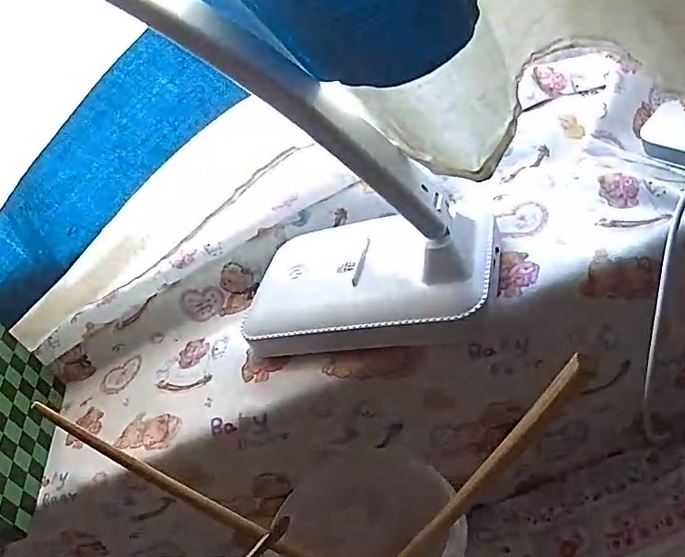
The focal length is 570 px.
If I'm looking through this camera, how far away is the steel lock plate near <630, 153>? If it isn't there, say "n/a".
n/a
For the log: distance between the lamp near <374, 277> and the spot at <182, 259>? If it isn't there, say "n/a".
The vector from the lamp near <374, 277> to the spot at <182, 259> has a length of 0.139 meters.
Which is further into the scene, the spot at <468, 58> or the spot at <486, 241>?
From the camera's viewpoint, the farther of the spot at <468, 58> and the spot at <486, 241> is the spot at <486, 241>.
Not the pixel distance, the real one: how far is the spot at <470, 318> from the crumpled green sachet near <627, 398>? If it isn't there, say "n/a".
n/a
